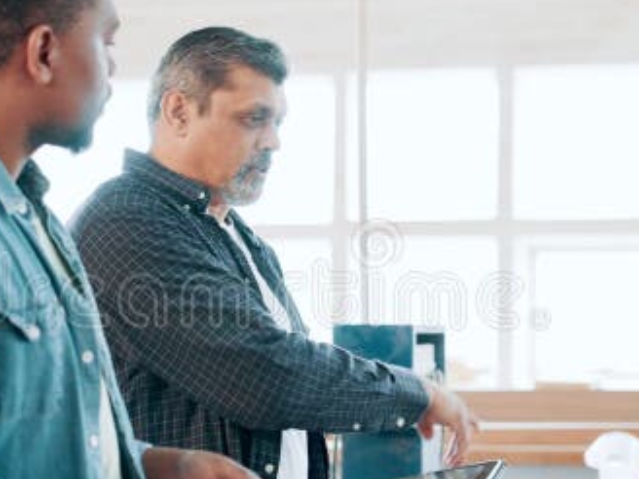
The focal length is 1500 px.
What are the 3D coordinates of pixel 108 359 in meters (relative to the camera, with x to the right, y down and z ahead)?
(-0.21, 0.12, 1.48)

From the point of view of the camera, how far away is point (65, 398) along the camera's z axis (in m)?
1.35

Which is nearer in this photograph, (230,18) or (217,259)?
(217,259)

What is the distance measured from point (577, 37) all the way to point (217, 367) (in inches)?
144

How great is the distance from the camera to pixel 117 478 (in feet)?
4.71

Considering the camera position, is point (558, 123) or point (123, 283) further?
point (558, 123)

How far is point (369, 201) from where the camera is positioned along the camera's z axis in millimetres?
5545

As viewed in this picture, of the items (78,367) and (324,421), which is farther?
(324,421)

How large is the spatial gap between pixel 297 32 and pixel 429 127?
61 cm

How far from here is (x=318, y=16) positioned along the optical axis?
558cm

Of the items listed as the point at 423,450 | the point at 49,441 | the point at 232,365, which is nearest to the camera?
the point at 49,441

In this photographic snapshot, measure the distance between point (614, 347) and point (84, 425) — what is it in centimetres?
431

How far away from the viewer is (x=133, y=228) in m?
2.10

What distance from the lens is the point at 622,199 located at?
5408 millimetres

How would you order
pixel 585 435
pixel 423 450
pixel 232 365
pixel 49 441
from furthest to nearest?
pixel 585 435 > pixel 423 450 > pixel 232 365 > pixel 49 441

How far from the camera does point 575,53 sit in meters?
5.39

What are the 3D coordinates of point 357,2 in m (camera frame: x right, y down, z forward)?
(0.12, -0.74, 4.69)

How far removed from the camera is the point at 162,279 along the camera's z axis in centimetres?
205

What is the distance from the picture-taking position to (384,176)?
18.2 ft

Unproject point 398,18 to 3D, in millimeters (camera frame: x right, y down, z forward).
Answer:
(287, -808, 5505)

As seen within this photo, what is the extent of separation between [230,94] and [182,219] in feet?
0.90

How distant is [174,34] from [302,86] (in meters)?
0.53

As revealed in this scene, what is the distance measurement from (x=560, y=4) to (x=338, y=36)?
2.66 ft
